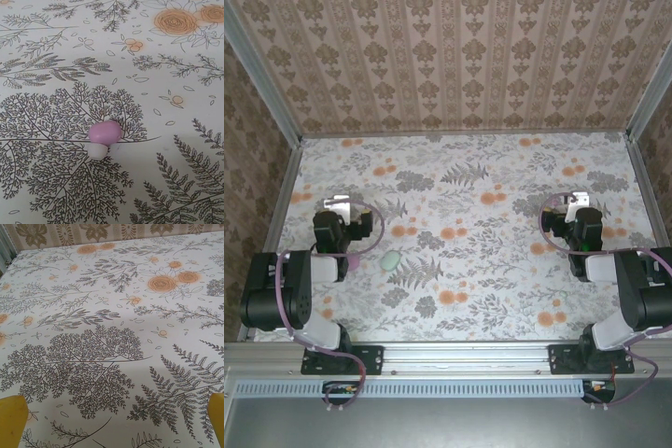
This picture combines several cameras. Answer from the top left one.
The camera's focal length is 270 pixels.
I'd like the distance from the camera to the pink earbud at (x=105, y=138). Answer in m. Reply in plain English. I'd estimate 0.172 metres.
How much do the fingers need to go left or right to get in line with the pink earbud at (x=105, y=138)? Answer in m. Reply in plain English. My estimate is 0.003 metres to the right.
